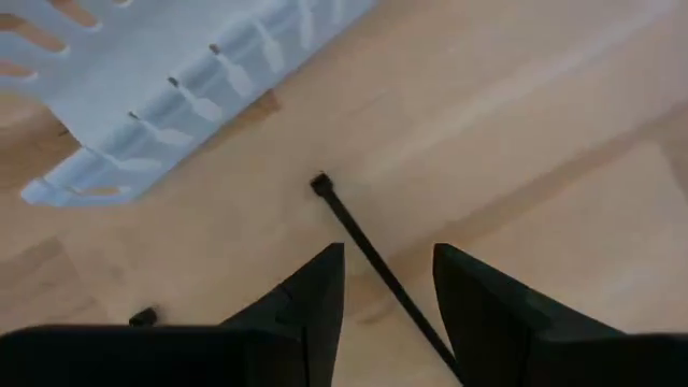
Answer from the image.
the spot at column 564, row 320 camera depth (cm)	5.9
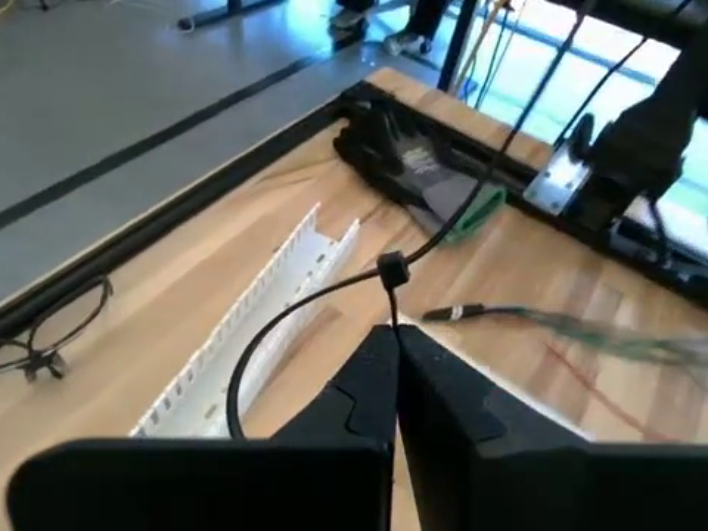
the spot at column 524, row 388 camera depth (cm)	46.1
